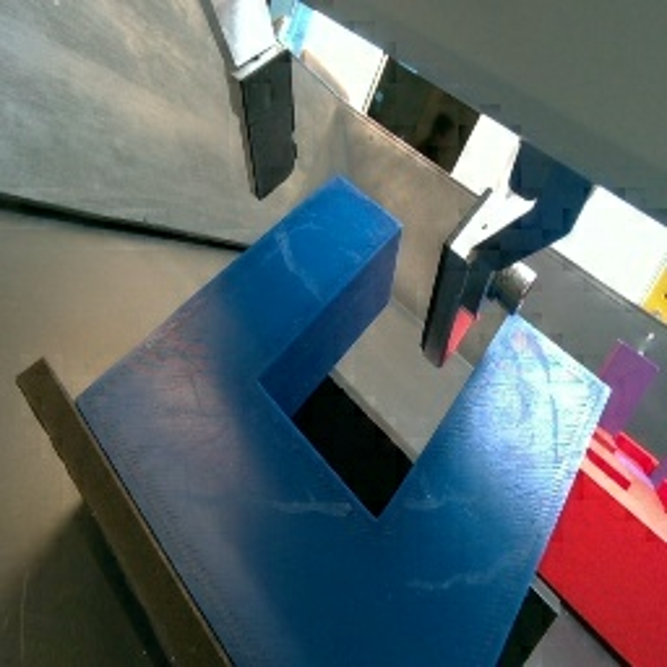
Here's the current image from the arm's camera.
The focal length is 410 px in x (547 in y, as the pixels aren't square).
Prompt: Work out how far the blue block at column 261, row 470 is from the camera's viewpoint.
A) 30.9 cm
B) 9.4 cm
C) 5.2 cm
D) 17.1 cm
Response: B

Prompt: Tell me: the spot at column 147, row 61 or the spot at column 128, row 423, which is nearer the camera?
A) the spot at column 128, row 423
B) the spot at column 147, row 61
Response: A

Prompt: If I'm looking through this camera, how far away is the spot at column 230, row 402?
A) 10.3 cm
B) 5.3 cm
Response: A

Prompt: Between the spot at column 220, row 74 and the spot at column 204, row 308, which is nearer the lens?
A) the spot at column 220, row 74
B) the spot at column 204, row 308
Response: B

